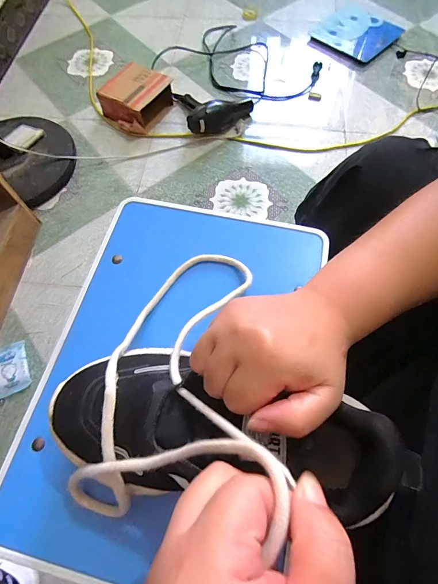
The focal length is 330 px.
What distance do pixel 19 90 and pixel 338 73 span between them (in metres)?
1.160

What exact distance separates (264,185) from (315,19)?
0.919m

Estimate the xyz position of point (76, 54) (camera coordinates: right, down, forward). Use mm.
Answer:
(-546, -906, 1247)

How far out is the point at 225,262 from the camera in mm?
339

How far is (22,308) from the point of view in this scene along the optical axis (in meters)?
0.810

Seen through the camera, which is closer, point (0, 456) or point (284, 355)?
point (284, 355)

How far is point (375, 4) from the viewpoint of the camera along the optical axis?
4.454ft

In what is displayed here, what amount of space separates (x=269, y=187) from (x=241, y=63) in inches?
23.89

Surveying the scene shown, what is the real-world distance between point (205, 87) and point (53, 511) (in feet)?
4.262

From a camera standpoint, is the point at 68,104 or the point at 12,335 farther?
the point at 68,104

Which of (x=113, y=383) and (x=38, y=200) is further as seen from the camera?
(x=38, y=200)

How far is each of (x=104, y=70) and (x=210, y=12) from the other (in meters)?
0.530

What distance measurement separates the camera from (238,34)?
50.49 inches

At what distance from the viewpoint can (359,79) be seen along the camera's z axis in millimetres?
1145

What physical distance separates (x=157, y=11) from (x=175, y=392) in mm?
1707

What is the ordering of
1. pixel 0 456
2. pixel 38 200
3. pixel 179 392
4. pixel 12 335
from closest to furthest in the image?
1. pixel 179 392
2. pixel 0 456
3. pixel 12 335
4. pixel 38 200

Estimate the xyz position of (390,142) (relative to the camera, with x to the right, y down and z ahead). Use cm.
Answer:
(18.9, -16.5, 35.9)

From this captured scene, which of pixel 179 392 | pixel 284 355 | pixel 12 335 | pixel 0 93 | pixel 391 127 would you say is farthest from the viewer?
pixel 0 93

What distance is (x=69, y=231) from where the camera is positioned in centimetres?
92.4

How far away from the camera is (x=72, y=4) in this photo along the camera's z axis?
4.687 ft

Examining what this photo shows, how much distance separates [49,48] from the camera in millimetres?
1295

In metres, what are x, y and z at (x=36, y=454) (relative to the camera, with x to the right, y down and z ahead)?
(-0.151, 0.135, 0.271)

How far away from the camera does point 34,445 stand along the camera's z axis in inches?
10.80
